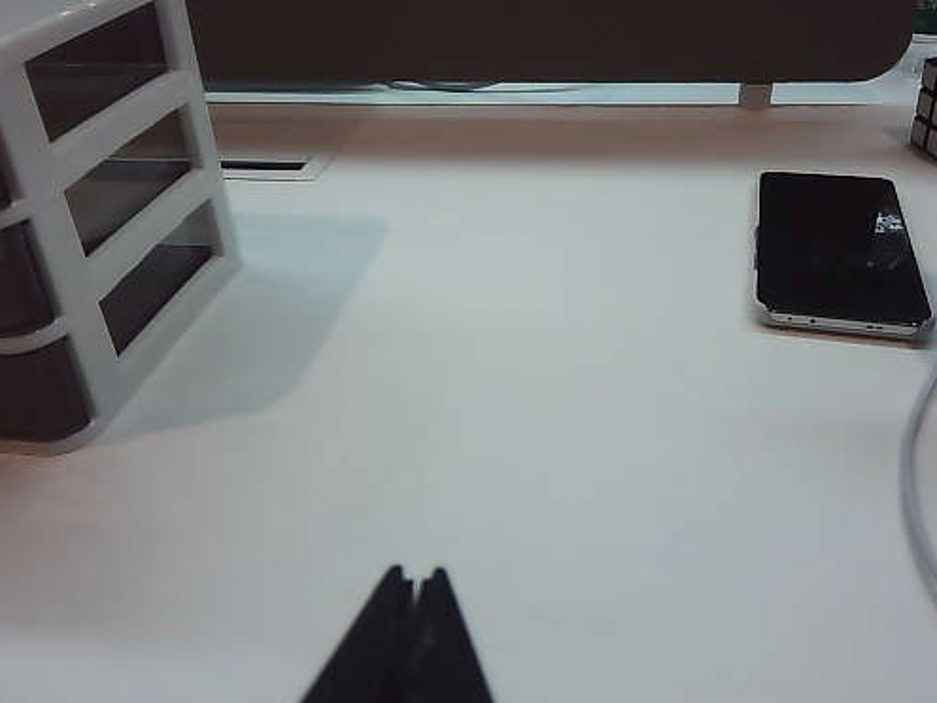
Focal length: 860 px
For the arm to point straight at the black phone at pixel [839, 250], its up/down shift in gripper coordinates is 14.4 cm down.
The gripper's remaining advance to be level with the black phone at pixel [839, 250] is 32.9 cm.
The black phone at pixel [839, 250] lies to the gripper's right.
